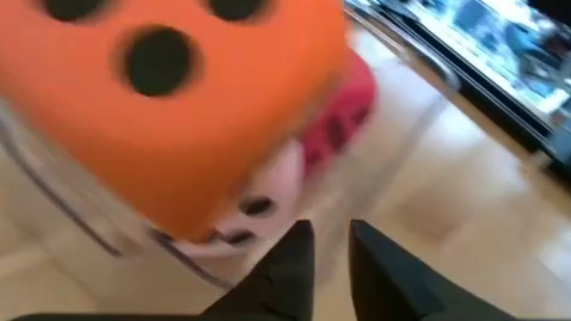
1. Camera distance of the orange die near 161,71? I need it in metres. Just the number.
0.089
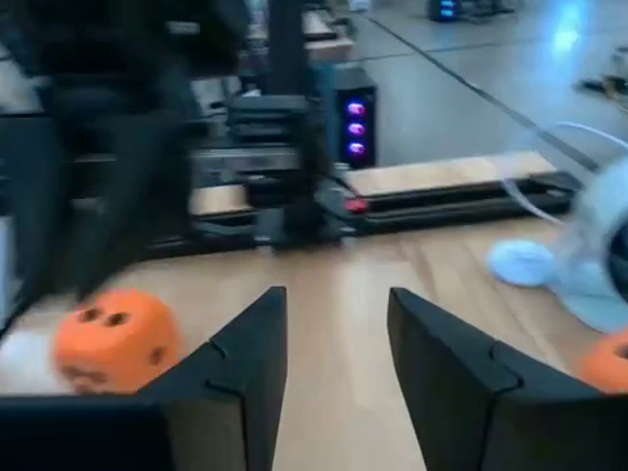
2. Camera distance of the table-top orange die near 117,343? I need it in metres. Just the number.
0.336
